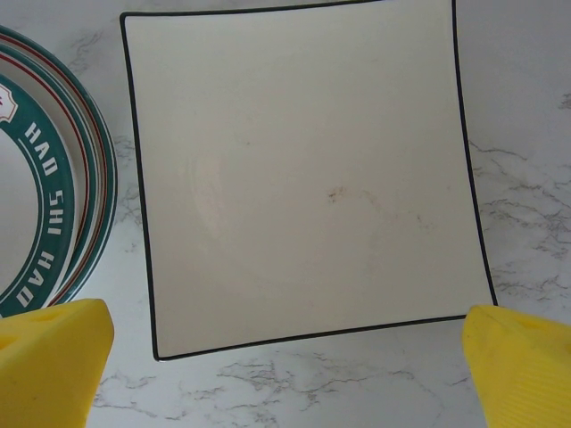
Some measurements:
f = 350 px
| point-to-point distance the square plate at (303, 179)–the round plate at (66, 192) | 0.142m |
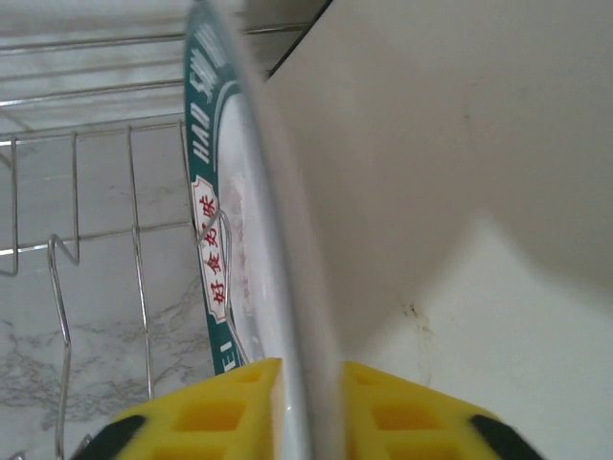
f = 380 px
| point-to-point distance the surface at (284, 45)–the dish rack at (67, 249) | 0.171m |
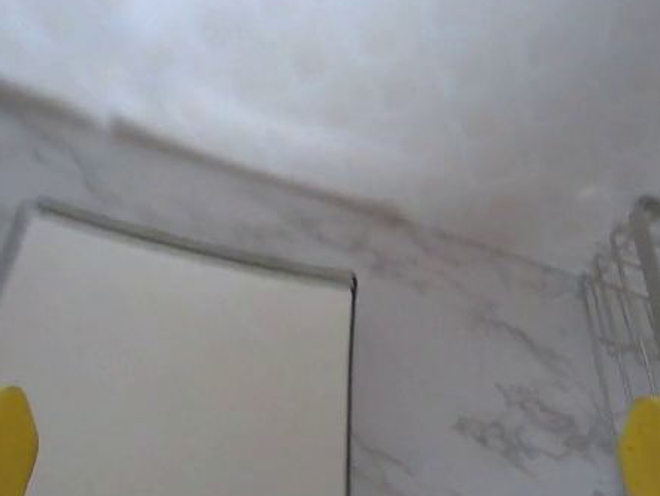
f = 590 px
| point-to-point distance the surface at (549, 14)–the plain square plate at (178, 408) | 0.314m |
